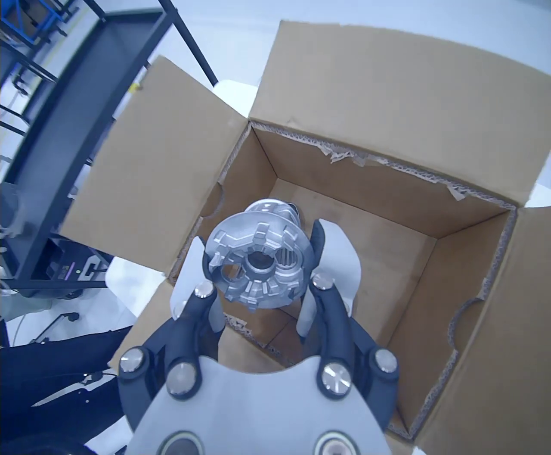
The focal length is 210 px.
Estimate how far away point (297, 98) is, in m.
0.240
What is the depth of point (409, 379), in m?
0.210
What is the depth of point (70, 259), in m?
1.102
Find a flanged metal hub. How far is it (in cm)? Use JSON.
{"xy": [240, 246], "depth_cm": 10.4}
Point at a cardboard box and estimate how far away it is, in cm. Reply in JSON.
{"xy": [388, 107], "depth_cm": 20.3}
